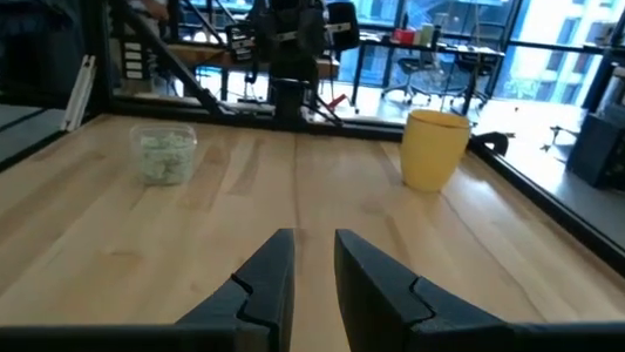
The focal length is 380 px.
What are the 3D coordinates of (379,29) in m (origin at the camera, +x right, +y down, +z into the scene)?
(0.736, -1.628, 4.353)

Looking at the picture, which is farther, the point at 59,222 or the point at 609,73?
the point at 609,73

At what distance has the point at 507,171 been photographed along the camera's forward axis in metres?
0.656

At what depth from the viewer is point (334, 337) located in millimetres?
291

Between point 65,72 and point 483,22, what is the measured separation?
4.540 metres

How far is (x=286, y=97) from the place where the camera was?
0.726m

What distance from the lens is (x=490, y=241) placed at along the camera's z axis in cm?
45.7

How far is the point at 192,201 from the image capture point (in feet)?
1.478

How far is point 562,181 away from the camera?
324.8 centimetres

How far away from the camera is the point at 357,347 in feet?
0.288

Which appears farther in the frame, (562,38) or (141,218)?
(562,38)

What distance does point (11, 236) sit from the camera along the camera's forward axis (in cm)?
34.2

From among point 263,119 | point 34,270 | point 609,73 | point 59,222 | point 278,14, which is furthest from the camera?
point 609,73

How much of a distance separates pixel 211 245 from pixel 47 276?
142 mm

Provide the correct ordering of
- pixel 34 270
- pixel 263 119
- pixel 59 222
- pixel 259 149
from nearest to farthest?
1. pixel 34 270
2. pixel 59 222
3. pixel 259 149
4. pixel 263 119

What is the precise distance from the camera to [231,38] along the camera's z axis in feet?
1.822

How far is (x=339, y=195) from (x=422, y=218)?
0.109 m

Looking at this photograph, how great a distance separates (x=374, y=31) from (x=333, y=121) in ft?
12.811

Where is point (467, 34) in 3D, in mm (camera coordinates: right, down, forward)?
(1704, -1563, 4371)

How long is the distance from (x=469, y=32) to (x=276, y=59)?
4440 millimetres

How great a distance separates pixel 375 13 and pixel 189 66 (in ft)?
10.784

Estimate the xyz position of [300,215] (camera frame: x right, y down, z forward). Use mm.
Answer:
(-15, 47, 456)
